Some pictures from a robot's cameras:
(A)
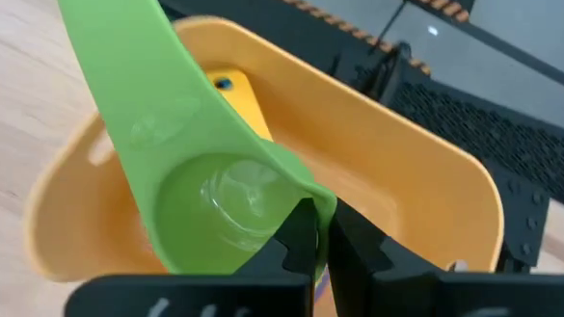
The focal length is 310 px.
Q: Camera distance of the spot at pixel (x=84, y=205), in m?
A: Maybe 0.153 m.
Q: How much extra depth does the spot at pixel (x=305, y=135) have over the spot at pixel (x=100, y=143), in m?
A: By about 0.062 m.
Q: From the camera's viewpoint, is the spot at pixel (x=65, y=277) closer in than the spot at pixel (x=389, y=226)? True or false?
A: true
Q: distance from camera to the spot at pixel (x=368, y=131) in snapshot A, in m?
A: 0.177 m.
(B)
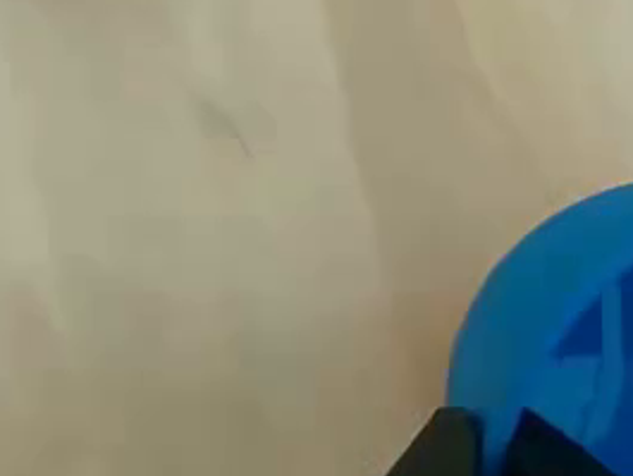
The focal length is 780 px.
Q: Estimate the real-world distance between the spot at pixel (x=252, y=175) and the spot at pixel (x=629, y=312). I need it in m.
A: It's about 0.131 m.
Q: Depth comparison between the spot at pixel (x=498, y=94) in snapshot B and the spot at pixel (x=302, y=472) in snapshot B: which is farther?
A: The spot at pixel (x=498, y=94) in snapshot B is the more distant one.
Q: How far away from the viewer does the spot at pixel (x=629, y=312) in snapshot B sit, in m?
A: The spot at pixel (x=629, y=312) in snapshot B sits about 0.128 m away.
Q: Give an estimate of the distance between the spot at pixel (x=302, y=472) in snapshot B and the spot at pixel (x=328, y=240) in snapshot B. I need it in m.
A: ~0.069 m
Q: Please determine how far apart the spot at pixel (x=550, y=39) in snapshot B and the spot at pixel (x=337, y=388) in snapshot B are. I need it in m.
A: Somewhere around 0.143 m.
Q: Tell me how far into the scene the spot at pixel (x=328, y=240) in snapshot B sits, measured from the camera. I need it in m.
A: The spot at pixel (x=328, y=240) in snapshot B sits about 0.235 m away.
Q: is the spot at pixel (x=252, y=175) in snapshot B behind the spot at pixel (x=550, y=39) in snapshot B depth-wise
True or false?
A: false
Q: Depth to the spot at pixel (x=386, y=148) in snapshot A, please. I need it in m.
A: Somewhere near 0.184 m.
